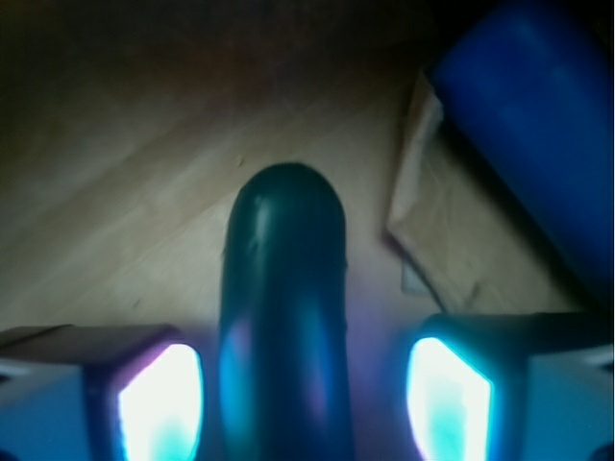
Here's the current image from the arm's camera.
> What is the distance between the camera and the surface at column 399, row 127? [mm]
102 mm.
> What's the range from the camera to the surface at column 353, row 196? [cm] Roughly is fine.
10 cm.
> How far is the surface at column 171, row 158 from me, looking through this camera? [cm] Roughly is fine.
10 cm.
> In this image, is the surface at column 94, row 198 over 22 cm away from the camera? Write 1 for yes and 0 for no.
0
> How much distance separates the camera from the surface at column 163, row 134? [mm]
95 mm.
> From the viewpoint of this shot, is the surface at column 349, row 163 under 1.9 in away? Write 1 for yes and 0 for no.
0
